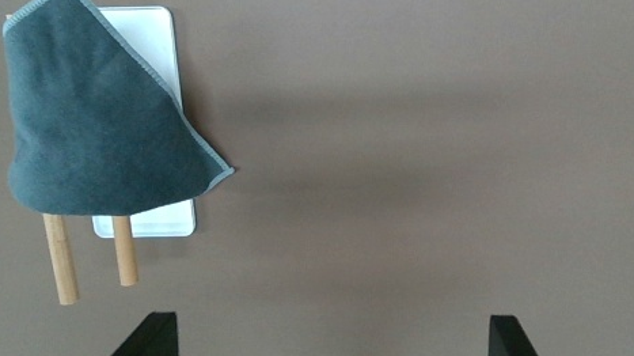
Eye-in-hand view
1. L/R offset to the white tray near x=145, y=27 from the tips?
8.3 in left
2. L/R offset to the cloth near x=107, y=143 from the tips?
8.0 in left
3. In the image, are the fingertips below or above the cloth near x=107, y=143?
below
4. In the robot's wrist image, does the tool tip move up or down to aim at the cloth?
up
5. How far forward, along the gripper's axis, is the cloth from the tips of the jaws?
10.5 in
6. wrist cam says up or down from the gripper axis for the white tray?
up
